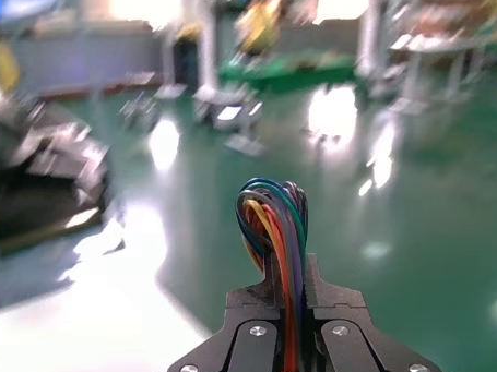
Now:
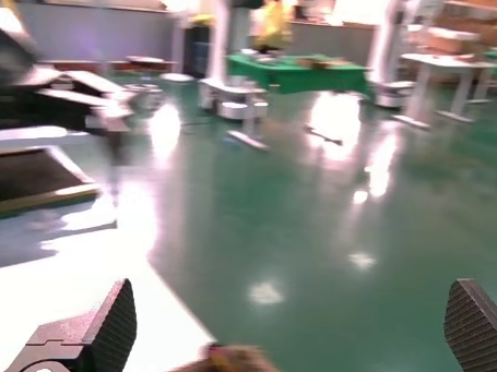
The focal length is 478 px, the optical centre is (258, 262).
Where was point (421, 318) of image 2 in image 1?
[436, 304]
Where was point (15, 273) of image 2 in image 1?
[32, 307]
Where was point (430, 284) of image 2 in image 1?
[443, 269]
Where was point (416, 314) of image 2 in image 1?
[432, 301]
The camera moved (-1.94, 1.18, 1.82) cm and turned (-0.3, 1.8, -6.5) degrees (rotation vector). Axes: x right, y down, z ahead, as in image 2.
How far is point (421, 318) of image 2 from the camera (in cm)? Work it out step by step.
In image 1: (436, 304)
Lens distortion: small
Corrected for the turn = (436, 304) rotated by (0.3, -1.8, 6.5) degrees = (413, 320)
Disparity in x = 413 - 421 = -8 px, too small to triangulate
Depth ~ 192.2 cm
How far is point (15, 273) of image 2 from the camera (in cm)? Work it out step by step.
In image 1: (32, 307)
Lens distortion: small
Corrected for the turn = (32, 307) rotated by (0.3, -1.8, 6.5) degrees = (10, 278)
Disparity in x = 10 - 15 = -5 px, too small to triangulate
Depth ~ 98.8 cm
